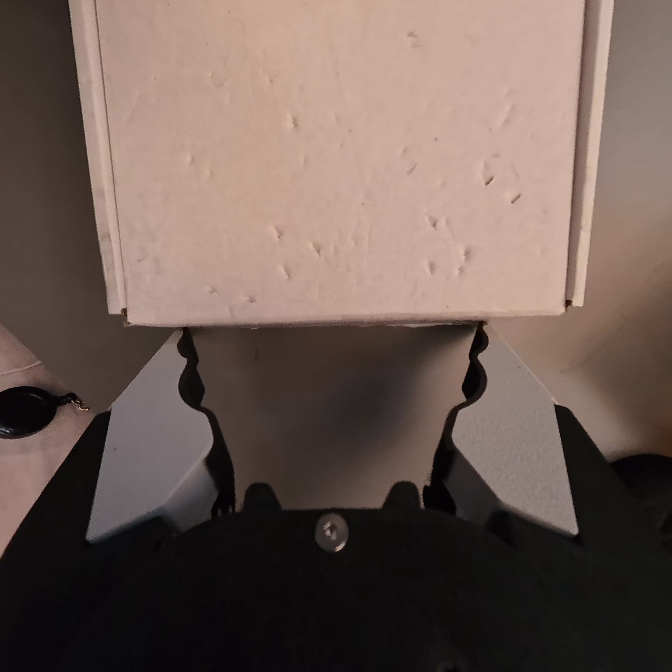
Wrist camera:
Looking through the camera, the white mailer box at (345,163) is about 8.8 cm away.
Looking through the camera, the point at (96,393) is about 14.8 cm away.
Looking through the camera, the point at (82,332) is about 14.4 cm away.
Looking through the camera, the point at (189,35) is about 8.2 cm away.
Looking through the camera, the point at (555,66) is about 8.4 cm away.
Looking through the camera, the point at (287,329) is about 14.7 cm away.
